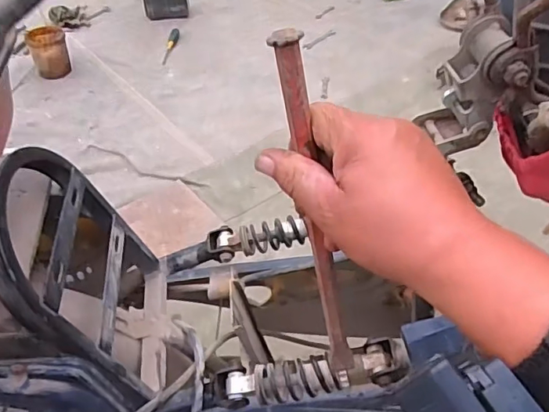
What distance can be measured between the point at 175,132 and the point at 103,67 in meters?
0.407

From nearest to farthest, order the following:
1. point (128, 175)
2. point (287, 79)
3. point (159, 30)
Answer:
point (287, 79)
point (128, 175)
point (159, 30)

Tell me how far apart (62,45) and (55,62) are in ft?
0.177

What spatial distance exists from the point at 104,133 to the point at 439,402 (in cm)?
131.0

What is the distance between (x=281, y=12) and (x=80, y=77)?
2.418ft

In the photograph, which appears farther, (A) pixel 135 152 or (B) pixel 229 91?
(B) pixel 229 91

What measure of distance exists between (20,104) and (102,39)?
1.353ft

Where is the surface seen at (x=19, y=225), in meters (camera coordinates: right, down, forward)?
(-0.209, 0.016, 0.420)

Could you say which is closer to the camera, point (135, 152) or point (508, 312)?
point (508, 312)

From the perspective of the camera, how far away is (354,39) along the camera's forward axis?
6.135 ft

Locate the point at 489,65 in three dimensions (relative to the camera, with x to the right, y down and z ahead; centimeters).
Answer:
(13.1, -8.6, 32.1)

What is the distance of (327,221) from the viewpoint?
28.1 centimetres

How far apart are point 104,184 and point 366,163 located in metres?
1.094

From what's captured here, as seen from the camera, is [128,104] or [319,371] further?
[128,104]

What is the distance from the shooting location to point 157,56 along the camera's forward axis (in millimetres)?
1723

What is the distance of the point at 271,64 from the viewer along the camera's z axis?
61.47 inches

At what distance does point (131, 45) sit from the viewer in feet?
5.782

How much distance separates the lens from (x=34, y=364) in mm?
390

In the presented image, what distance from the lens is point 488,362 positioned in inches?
8.90

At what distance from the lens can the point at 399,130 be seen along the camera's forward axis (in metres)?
0.279

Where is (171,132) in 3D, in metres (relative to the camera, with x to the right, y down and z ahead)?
(-0.283, -0.202, 1.429)

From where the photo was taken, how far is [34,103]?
1522 millimetres

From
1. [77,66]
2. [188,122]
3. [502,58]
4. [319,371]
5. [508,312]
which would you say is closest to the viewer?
[508,312]
